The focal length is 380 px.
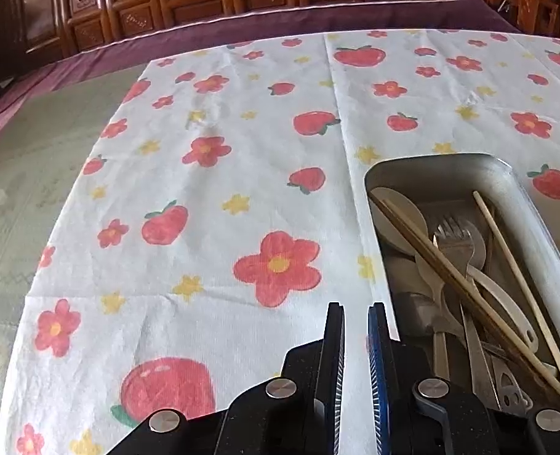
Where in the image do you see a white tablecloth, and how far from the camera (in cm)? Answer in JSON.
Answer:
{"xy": [247, 184], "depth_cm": 36.7}

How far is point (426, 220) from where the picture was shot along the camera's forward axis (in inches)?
11.65

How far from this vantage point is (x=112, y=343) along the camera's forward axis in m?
0.275

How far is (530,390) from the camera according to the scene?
0.185 metres

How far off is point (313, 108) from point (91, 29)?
123.9 centimetres

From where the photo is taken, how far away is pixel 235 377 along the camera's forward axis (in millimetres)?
243

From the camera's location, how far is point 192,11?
1143mm

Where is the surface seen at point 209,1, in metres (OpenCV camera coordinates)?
(-0.277, -0.759, 1.120)

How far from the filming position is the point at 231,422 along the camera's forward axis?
71 mm

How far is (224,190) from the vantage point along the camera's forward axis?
0.366m

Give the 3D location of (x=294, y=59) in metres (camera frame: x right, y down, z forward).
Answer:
(0.014, -0.257, 0.544)

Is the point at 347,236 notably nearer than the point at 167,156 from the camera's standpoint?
Yes

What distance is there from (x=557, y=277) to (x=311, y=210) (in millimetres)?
207

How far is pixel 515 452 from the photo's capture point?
0.186 ft

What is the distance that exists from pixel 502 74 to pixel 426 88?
14.2 cm

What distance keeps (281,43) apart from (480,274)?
0.529 m

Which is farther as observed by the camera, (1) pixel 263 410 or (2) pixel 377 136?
(2) pixel 377 136

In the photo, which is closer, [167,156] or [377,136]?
[377,136]
